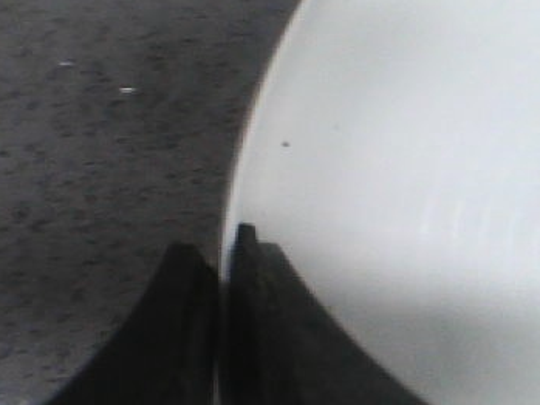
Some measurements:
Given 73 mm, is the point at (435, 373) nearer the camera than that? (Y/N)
N
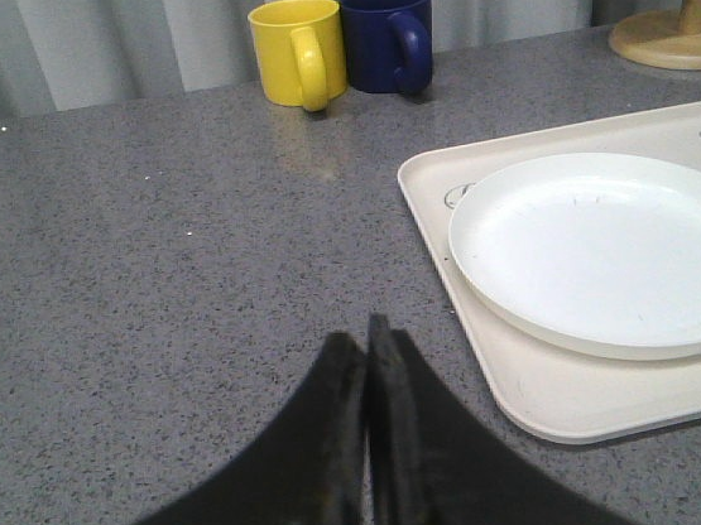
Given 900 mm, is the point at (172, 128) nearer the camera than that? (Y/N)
Y
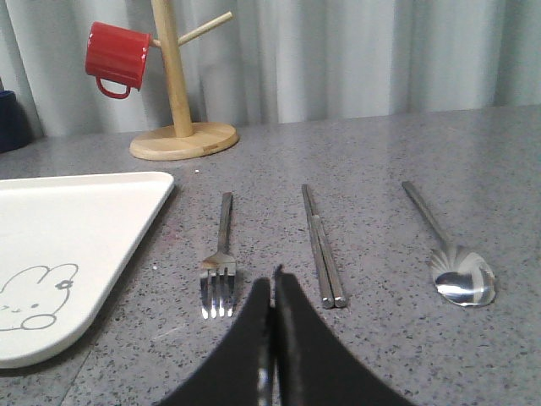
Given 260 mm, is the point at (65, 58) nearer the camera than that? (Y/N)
N
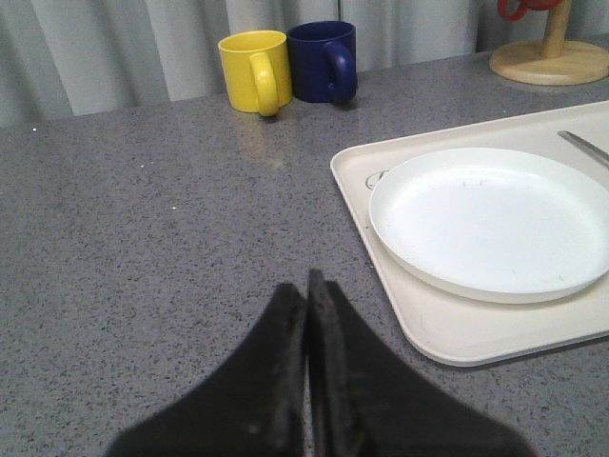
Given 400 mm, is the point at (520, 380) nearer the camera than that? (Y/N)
Y
